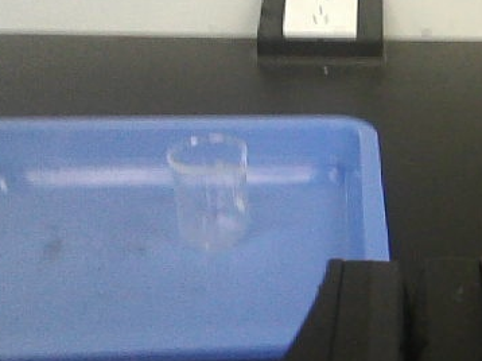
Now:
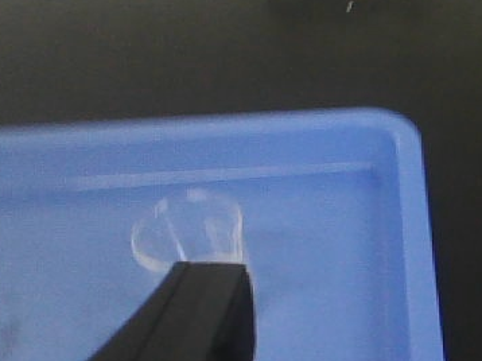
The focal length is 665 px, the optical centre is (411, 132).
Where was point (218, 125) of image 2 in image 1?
[224, 122]
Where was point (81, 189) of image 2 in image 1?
[109, 165]
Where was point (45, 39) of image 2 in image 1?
[74, 79]
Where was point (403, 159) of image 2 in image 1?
[364, 149]
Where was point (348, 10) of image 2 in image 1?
[325, 73]
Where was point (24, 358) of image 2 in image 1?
[66, 259]
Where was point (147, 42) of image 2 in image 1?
[160, 84]
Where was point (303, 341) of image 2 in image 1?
[283, 258]
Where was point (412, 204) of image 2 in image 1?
[370, 174]
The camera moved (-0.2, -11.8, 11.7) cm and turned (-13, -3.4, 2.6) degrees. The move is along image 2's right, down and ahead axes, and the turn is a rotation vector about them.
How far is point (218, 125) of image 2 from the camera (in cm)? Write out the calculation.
In image 1: (224, 122)
Lens distortion: small
Corrected for the turn = (224, 122) rotated by (13, 3.4, -2.6) degrees = (258, -23)
Parallax in y = -23 − 125 = -148 px
Pixels from centre = -23 − 132 = -155 px
Depth = (focal length × move down − pixels from centre × move ahead) / parallax = (665 × (-11.8) − (-155) × 11.7) / (-148) = (-7847 − (-1813.5)) / (-148) = -6033.5 / (-148) = 40.8 cm
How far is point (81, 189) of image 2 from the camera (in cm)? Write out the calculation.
In image 1: (109, 165)
Lens distortion: small
Corrected for the turn = (109, 165) rotated by (13, 3.4, -2.6) degrees = (151, 27)
Parallax in y = 27 − 189 = -162 px
Pixels from centre = 27 − 132 = -105 px
Depth = (focal length × move down − pixels from centre × move ahead) / parallax = (665 × (-11.8) − (-105) × 11.7) / (-162) = (-7847 − (-1228.5)) / (-162) = -6618.5 / (-162) = 40.9 cm
